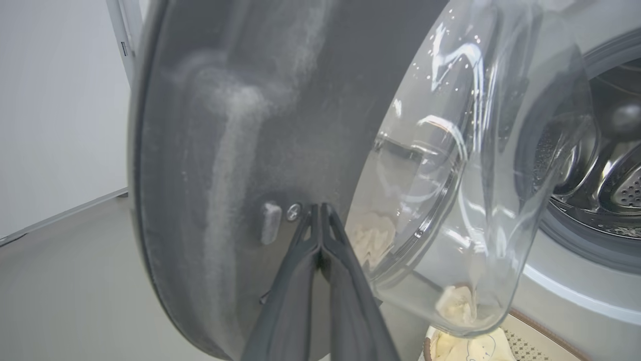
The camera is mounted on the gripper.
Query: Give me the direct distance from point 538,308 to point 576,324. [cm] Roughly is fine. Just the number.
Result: 6
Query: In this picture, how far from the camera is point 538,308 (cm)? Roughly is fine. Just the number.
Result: 43
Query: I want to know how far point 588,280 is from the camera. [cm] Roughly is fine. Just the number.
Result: 37
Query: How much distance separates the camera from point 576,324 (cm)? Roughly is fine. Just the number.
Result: 39
